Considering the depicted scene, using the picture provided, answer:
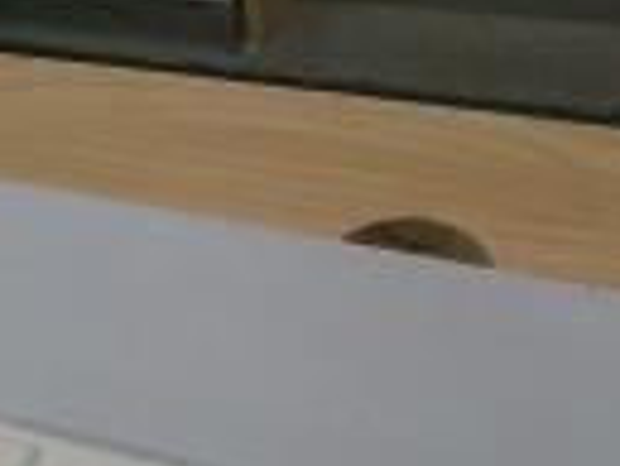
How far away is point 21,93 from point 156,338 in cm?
17.5

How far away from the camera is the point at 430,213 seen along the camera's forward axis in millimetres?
346

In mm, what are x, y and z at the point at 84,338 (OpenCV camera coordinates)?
(-62, 29, 279)

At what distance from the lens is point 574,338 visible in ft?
0.89

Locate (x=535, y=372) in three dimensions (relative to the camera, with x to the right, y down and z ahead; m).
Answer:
(0.055, 0.035, 0.263)

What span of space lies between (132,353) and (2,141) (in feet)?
0.49

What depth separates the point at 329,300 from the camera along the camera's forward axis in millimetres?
286

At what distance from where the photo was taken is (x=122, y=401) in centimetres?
26.2

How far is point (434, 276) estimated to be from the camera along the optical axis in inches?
11.45

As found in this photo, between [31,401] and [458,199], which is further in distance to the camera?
[458,199]

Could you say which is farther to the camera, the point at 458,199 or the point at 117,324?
the point at 458,199

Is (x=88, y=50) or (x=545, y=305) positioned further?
(x=88, y=50)

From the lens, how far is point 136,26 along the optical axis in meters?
1.58

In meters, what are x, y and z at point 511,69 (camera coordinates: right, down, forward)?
(0.280, -0.226, 1.549)

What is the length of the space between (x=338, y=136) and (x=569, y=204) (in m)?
0.08

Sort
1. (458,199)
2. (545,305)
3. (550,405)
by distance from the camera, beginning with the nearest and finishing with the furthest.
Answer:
(550,405), (545,305), (458,199)

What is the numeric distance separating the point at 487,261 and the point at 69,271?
12.7 centimetres

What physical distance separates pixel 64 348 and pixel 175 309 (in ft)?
0.10

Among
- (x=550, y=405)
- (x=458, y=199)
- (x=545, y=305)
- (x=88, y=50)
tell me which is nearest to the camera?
(x=550, y=405)

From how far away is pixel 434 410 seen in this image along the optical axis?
0.837 feet

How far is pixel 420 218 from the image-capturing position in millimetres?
345

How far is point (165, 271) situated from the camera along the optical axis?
29.7 cm

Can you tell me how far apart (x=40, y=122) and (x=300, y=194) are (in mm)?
111
